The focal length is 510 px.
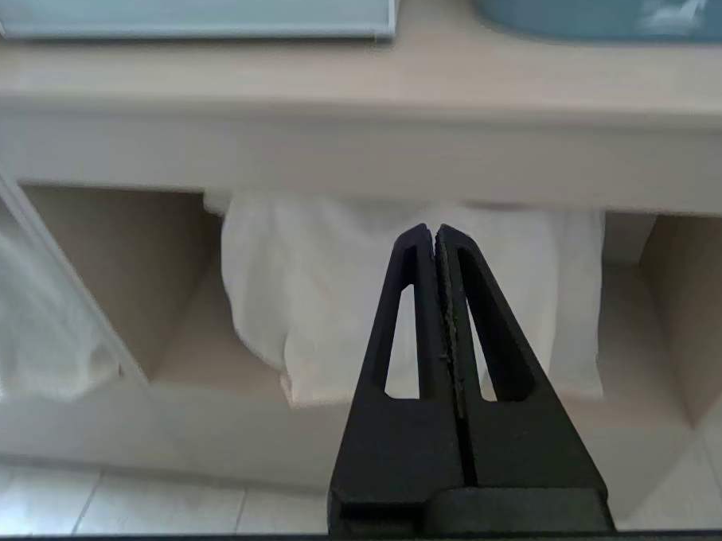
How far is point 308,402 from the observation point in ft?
2.53

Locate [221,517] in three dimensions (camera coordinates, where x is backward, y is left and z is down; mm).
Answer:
(-1039, 274, 489)

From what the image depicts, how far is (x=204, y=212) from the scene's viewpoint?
0.97 meters

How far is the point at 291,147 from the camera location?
45.7 centimetres

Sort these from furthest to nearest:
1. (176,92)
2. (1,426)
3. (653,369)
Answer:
(1,426) > (653,369) > (176,92)

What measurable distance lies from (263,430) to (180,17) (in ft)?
2.10

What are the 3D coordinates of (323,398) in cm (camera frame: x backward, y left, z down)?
(-77.1, 5.4, 19.0)

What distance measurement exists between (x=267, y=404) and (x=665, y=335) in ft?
2.13

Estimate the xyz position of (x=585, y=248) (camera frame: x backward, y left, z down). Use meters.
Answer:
(-0.651, -0.291, -0.029)

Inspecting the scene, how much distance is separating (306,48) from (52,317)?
2.066ft

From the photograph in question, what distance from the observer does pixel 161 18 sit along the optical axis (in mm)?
483

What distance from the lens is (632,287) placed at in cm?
89.9

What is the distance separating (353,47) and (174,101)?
169 mm

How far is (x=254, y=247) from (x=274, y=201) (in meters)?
0.09

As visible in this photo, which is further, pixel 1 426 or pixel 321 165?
pixel 1 426

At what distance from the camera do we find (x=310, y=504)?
3.400ft

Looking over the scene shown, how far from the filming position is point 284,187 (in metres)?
0.49

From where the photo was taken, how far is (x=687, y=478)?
1.05 metres

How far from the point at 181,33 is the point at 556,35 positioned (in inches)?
13.80

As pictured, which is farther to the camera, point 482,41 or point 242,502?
point 242,502

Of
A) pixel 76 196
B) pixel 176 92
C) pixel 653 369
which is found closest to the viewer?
pixel 176 92

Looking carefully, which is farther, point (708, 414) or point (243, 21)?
point (708, 414)

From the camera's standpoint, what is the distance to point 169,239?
86.1 centimetres
